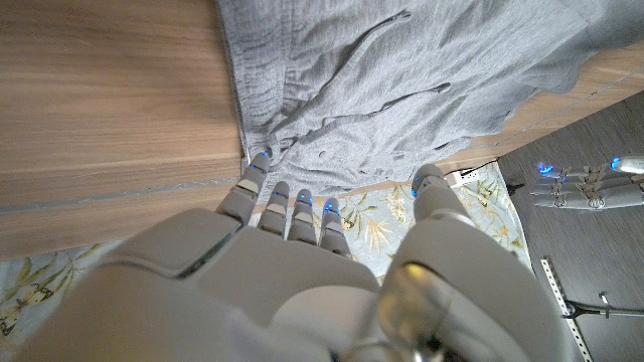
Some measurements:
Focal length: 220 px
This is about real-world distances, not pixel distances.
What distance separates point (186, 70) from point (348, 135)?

Roughly 19.0 centimetres

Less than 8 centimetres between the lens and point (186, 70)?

Nope

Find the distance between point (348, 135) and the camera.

Roughly 29.9 centimetres

